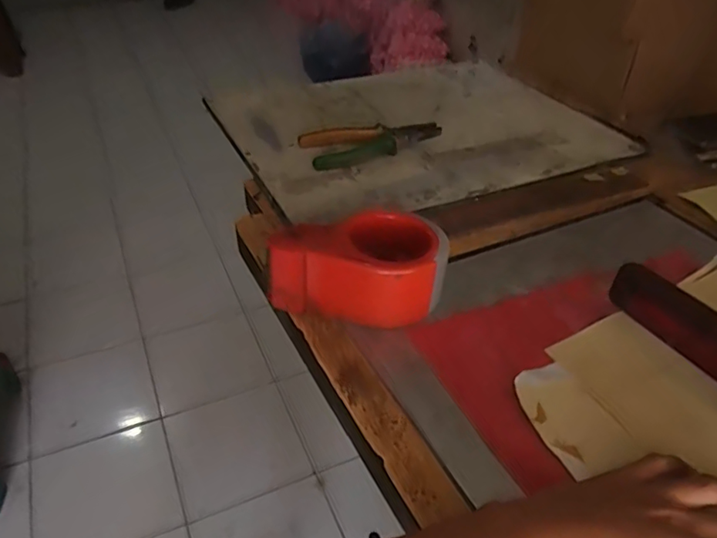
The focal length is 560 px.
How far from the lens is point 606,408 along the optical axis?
15.51 inches

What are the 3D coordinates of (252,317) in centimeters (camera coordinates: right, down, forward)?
(-31.1, 14.1, 165.1)

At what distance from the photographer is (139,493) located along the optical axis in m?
1.332

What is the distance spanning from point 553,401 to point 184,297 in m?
1.439

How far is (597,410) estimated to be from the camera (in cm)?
39.2

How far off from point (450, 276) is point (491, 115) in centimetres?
36.2

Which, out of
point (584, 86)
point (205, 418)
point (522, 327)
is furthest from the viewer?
point (205, 418)

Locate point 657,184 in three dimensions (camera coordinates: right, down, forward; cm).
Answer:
(35.1, -9.9, 66.1)

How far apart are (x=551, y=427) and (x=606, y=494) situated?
0.067 meters

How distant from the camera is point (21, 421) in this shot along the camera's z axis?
1.371 metres

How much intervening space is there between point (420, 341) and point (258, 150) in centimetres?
33.6

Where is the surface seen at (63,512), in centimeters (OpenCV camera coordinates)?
(-67.4, 55.7, 128.5)

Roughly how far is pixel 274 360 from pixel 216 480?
0.333 metres

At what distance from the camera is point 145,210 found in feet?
5.657

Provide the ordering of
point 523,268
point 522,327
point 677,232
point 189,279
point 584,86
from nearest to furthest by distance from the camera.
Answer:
1. point 522,327
2. point 523,268
3. point 677,232
4. point 584,86
5. point 189,279

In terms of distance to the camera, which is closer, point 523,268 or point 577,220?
point 523,268

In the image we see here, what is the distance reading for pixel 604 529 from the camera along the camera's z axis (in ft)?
0.948

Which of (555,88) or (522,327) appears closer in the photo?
(522,327)

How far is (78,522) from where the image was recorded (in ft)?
4.204

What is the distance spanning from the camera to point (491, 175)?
0.649m

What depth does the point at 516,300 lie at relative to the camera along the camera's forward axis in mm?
483

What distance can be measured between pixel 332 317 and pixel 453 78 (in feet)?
1.878
